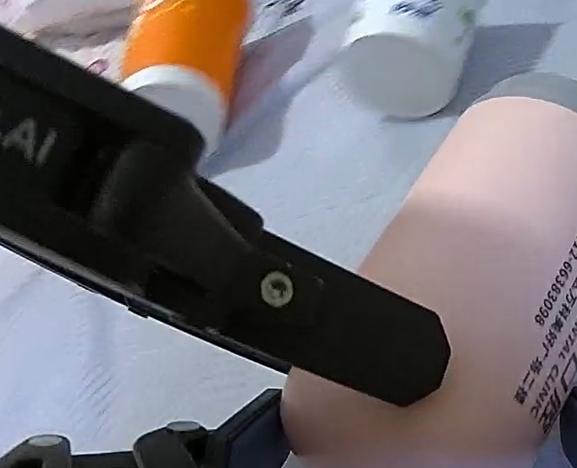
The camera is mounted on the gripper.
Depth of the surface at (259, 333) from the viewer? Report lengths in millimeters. 82 mm.
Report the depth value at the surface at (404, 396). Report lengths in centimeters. 10.1 cm.
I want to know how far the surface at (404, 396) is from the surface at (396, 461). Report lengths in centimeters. 1.4 cm.
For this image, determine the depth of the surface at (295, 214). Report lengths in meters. 0.271 m.
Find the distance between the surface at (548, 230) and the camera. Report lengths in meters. 0.114 m.
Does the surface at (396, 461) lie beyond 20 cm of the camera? No.
